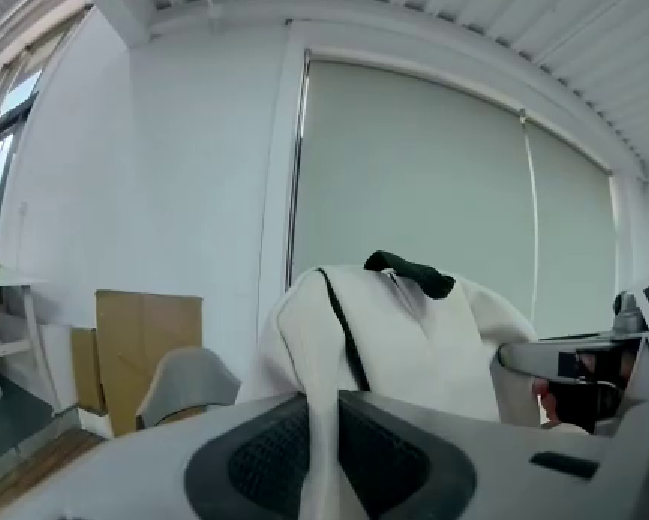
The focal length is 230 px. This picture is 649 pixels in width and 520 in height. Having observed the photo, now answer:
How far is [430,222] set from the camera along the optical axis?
1.291m

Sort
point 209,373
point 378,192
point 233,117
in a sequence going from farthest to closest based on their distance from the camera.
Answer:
1. point 378,192
2. point 233,117
3. point 209,373

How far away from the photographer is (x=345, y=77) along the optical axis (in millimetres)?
1303

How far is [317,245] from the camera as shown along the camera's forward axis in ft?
4.012

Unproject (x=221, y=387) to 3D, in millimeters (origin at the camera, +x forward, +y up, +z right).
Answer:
(888, -581, -479)

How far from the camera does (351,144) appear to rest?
1.275 m

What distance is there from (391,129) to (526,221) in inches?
47.28

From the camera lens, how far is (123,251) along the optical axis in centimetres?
93.7

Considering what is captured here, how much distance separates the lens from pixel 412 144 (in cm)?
131.2

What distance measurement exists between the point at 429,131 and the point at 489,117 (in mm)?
640

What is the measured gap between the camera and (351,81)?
1304mm

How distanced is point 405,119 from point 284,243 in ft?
3.756

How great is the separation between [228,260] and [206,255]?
113 millimetres

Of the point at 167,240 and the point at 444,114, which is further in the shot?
the point at 444,114

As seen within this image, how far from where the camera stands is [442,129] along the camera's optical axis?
134.1 centimetres

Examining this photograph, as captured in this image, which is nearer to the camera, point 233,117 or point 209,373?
point 209,373

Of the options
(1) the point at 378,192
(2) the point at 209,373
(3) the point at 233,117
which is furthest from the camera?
(1) the point at 378,192

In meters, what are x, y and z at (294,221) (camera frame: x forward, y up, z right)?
(1.219, 0.213, -0.162)

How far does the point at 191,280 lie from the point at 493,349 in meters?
1.119

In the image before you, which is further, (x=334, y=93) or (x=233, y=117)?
(x=334, y=93)

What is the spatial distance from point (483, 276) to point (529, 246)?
21.35 inches

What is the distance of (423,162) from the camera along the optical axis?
4.299 feet

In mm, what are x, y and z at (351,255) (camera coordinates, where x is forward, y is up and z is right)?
(1236, 26, 148)
